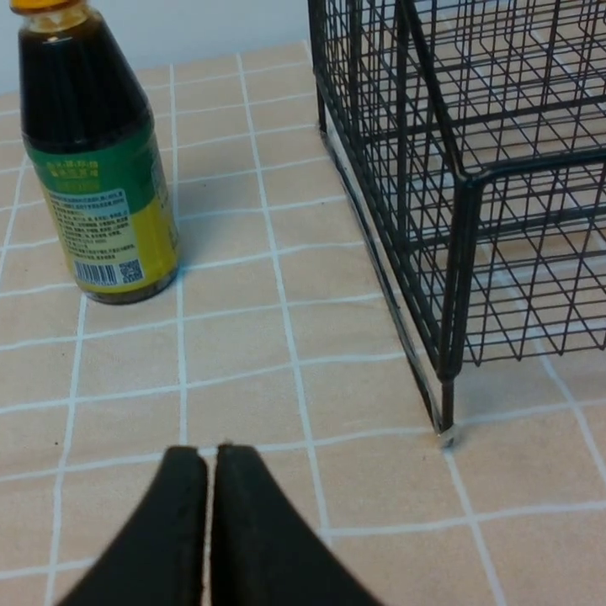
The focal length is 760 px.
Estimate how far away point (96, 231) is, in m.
0.331
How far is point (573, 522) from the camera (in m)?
0.251
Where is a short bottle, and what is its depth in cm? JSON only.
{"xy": [99, 186], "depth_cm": 31.4}
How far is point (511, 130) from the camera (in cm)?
42.5
